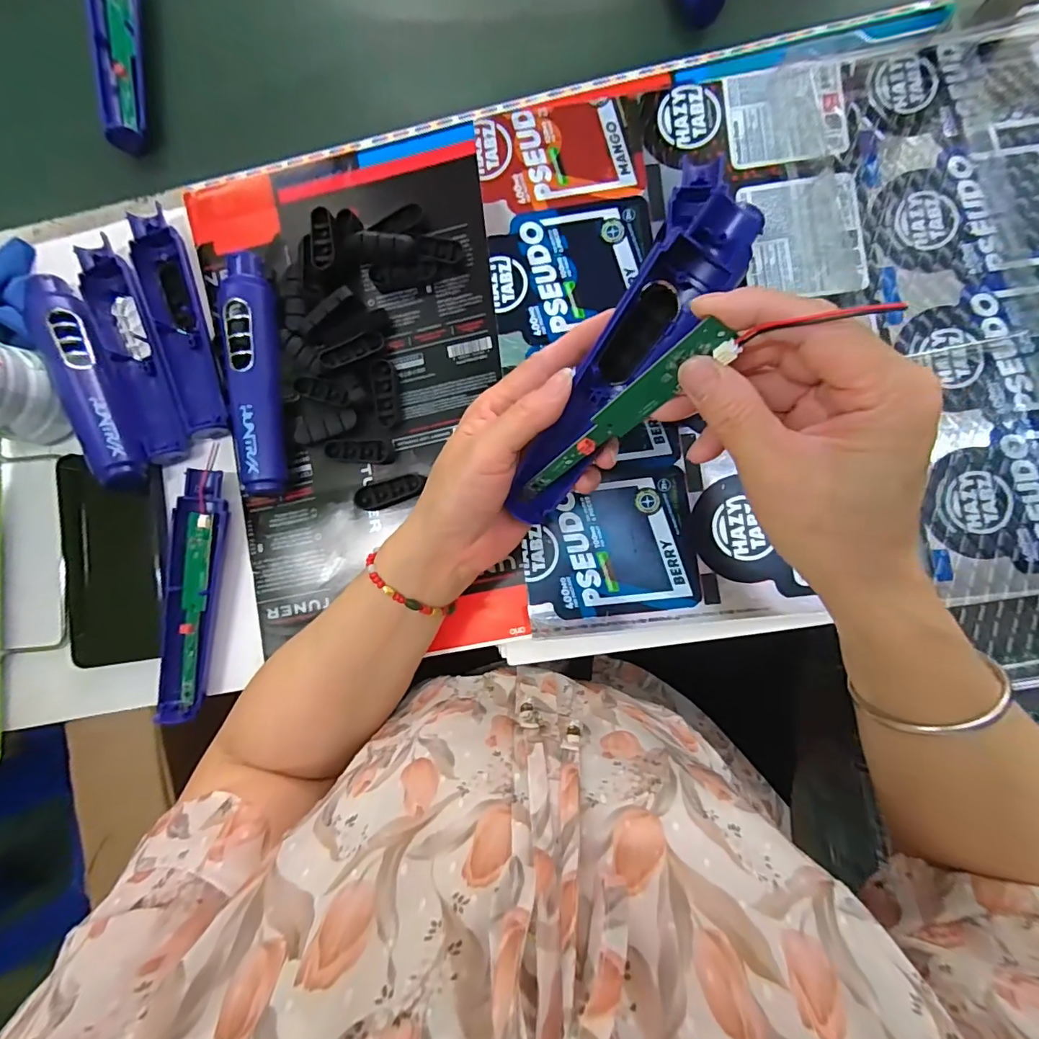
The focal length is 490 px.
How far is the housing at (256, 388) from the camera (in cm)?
34.8
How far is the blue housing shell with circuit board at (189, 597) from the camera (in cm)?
35.1
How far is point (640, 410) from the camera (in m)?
0.228
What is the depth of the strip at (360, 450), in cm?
35.0
